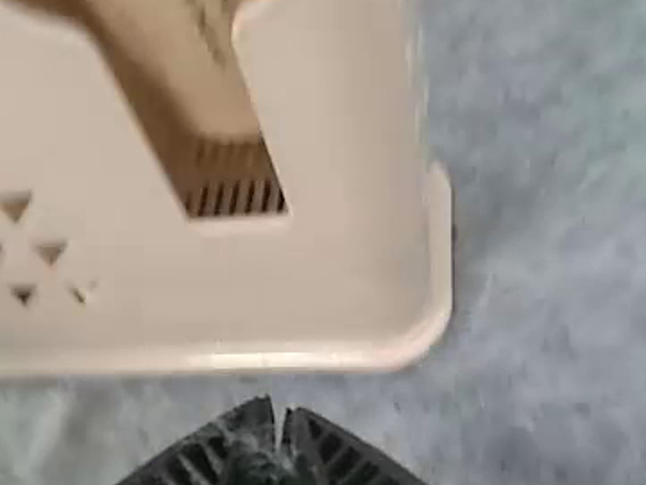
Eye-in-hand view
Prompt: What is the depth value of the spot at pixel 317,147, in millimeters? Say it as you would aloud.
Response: One hundred forty-five millimetres

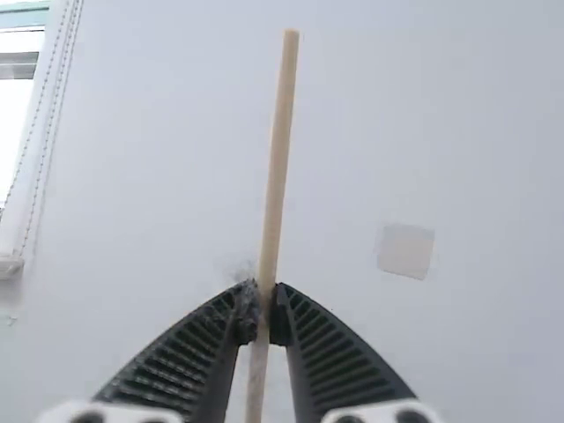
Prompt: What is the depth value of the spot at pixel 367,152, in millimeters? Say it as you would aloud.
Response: Four hundred eighty-three millimetres

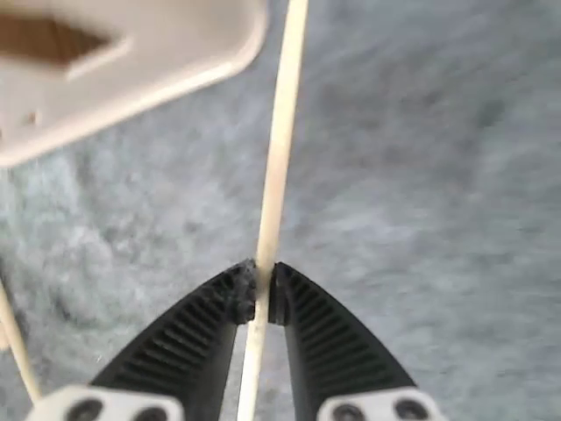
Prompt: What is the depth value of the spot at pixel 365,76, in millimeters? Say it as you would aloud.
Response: One hundred forty-eight millimetres

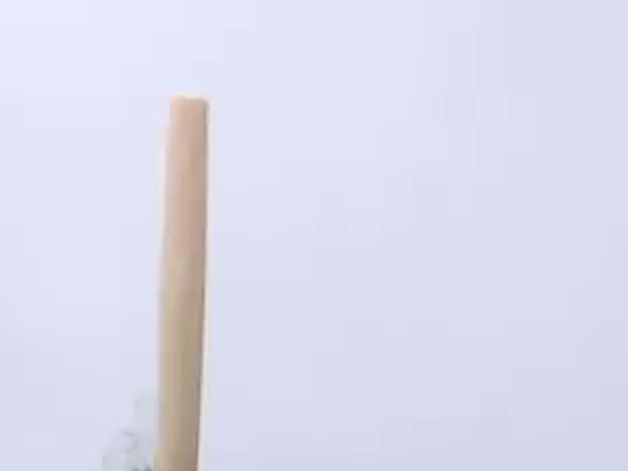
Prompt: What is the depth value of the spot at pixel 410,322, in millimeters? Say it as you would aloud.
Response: Four hundred eighty millimetres

